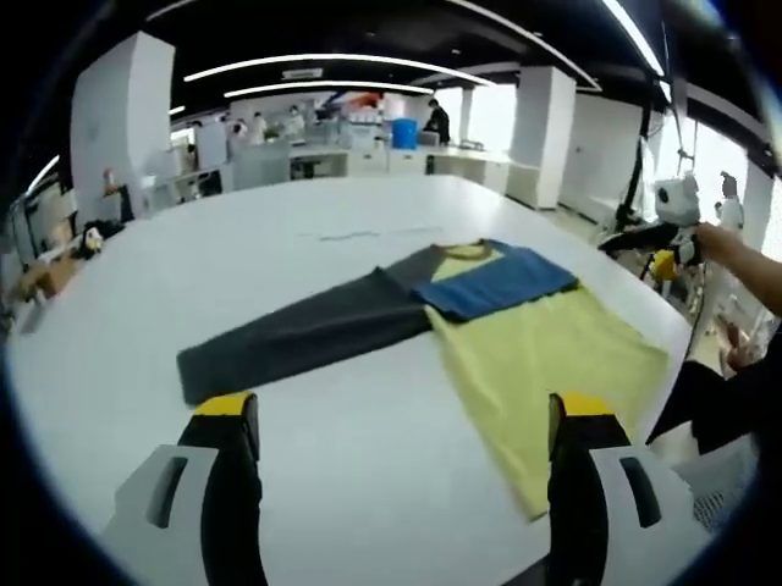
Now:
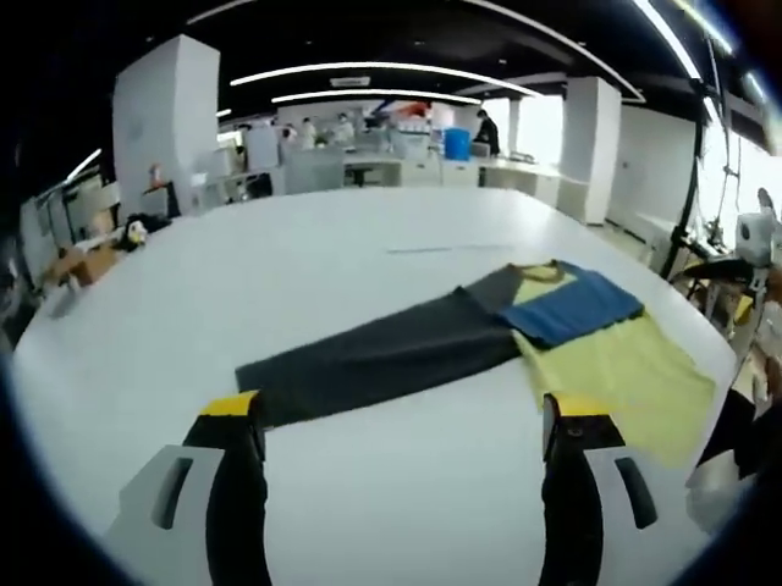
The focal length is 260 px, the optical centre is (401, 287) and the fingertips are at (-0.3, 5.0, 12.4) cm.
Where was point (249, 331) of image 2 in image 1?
[189, 321]
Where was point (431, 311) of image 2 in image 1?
[350, 291]
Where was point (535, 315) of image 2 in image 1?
[454, 291]
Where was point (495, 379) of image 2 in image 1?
[405, 351]
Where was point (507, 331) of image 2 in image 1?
[420, 306]
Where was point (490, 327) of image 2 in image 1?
[403, 304]
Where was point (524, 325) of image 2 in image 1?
[439, 300]
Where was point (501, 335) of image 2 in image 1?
[412, 310]
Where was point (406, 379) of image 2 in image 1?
[318, 353]
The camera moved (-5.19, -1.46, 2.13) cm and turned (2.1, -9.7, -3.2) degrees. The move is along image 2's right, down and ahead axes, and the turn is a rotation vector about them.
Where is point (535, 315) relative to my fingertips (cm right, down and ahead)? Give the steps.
In image 1: (454, 291)
Lens distortion: too large to triangulate
Depth ≈ 32.0 cm
Right of the camera ≈ 18.3 cm
Down from the camera ≈ 3.9 cm
Offset = (right, down, depth) − fingertips = (18.3, 3.9, 32.0) − (-0.3, 5.0, 12.4) = (18.6, -1.1, 19.6) cm
Between the fingers? no
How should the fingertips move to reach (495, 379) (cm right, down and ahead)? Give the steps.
In image 1: (405, 351)
Lens distortion: too large to triangulate
Depth ≈ 24.5 cm
Right of the camera ≈ 9.7 cm
Down from the camera ≈ 9.5 cm
Offset = (right, down, depth) − fingertips = (9.7, 9.5, 24.5) − (-0.3, 5.0, 12.4) = (10.0, 4.5, 12.1) cm
Between the fingers? no
